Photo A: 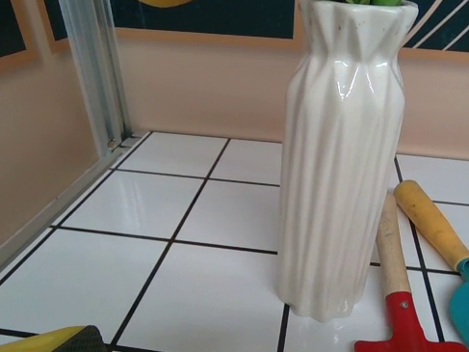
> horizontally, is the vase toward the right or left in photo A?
right
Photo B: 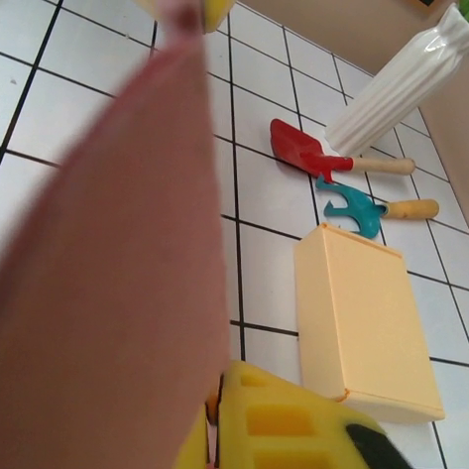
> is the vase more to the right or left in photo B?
right
